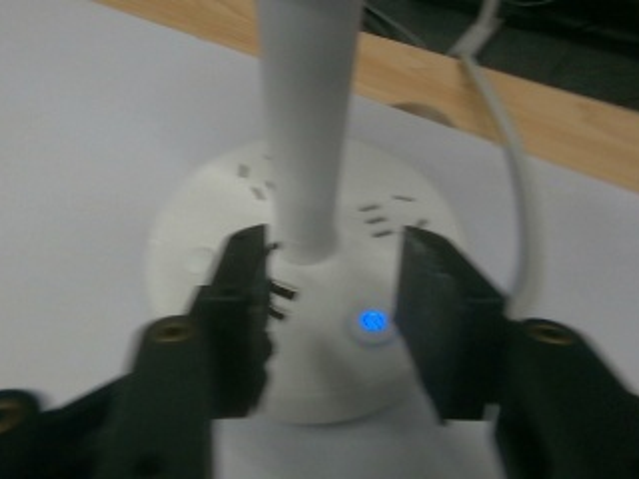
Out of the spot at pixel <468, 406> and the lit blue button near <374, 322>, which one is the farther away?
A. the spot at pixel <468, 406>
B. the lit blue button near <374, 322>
B
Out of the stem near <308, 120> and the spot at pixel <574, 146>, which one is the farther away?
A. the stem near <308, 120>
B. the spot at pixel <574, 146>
B
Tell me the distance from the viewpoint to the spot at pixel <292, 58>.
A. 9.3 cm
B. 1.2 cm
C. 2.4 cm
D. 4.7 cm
A
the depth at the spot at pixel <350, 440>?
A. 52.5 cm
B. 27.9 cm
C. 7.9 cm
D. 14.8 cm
D
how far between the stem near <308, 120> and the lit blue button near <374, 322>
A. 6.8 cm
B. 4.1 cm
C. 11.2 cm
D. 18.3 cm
A
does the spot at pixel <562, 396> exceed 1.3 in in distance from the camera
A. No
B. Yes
B
